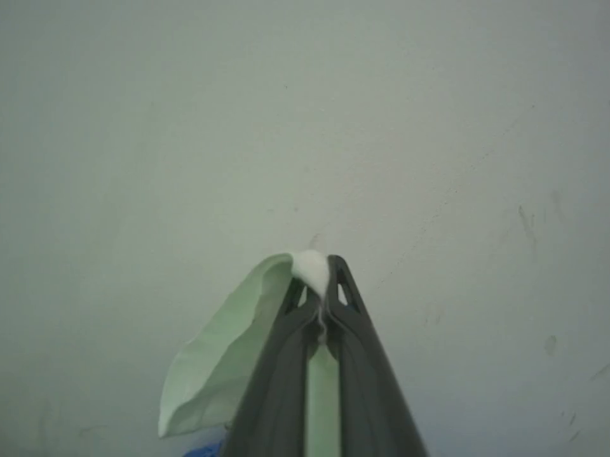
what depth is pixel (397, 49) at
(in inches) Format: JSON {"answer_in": 7.2}
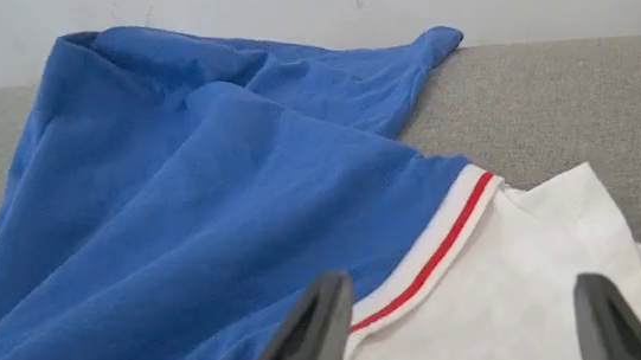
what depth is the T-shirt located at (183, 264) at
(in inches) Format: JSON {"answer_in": 9.6}
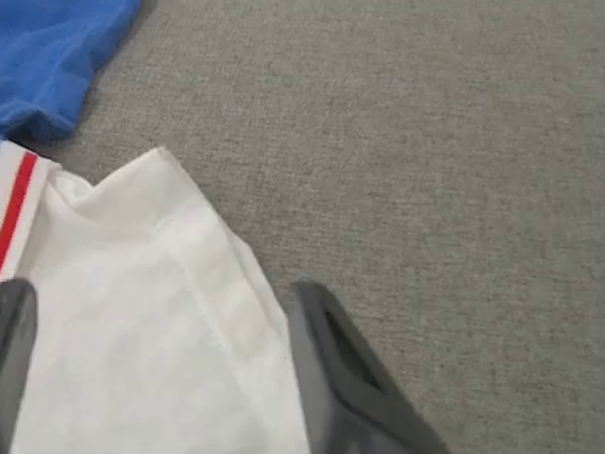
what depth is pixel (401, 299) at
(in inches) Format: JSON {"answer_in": 8.5}
